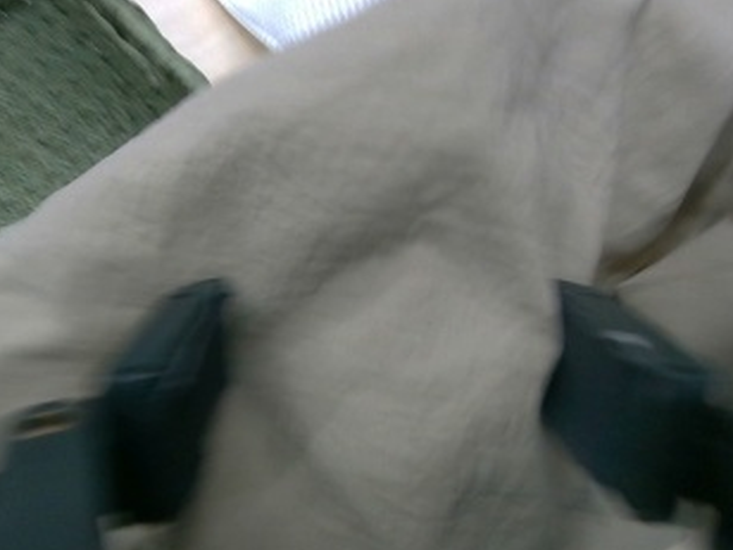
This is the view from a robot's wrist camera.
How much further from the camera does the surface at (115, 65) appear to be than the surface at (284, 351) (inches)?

7.5 inches.

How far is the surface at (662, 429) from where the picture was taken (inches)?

2.8 inches.

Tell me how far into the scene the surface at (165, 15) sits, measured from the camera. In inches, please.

12.1 inches.

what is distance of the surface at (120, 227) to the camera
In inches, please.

3.5 inches.

